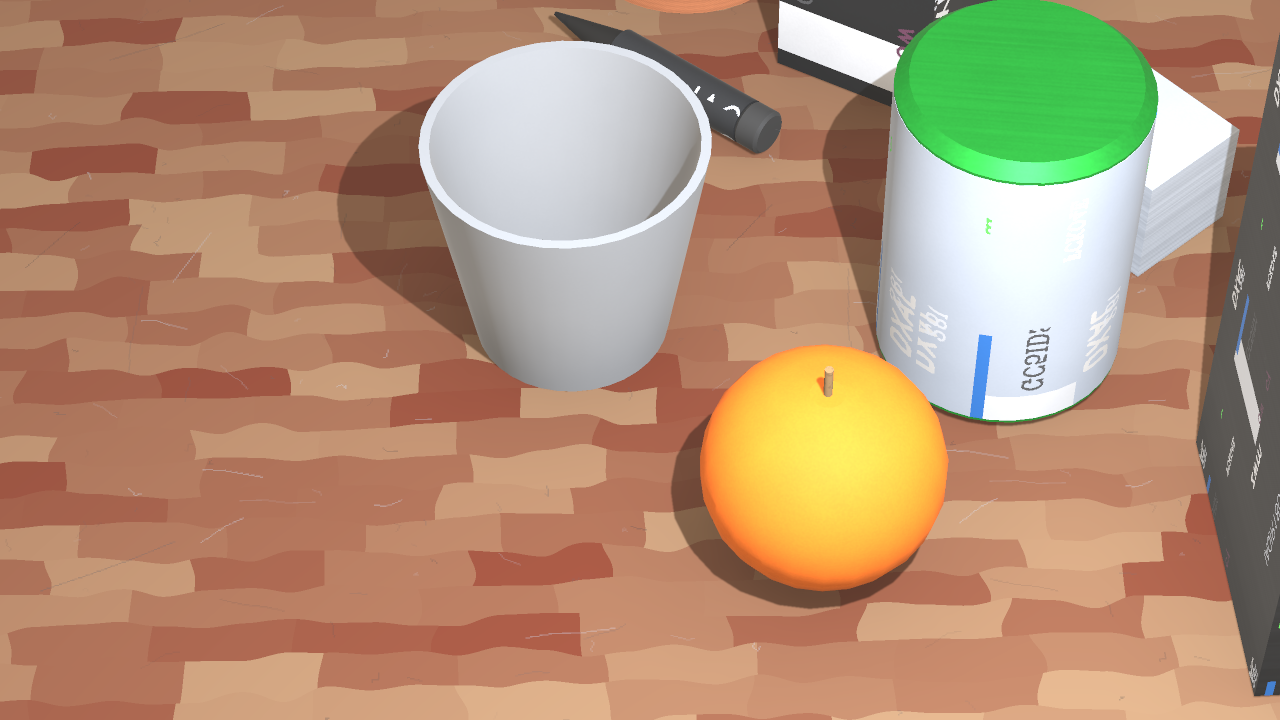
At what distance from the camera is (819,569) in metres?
0.829

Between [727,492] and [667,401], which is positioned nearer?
[727,492]

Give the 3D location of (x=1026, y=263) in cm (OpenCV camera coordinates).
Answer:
(10.8, -2.7, 84.4)

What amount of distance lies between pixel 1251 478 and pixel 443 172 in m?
0.250

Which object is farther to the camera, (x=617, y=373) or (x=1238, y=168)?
(x=1238, y=168)

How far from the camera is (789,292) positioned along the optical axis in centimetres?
93.8

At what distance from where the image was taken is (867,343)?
36.36 inches

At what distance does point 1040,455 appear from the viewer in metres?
0.894

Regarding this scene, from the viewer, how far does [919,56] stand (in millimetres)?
848

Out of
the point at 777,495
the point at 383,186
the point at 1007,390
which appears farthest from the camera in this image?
the point at 383,186

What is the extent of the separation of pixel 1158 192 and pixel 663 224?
163 mm

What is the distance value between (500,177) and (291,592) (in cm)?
14.6

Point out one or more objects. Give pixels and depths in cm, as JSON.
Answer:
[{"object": "can", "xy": [1012, 206], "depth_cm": 82.8}, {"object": "cup", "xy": [567, 180], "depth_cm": 93.0}]

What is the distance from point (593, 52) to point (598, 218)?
2.42 inches

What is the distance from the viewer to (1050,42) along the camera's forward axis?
851 mm

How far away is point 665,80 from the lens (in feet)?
2.924

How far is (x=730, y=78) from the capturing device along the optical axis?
1001 millimetres

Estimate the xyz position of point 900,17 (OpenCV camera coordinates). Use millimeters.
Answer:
(83, -109, 959)
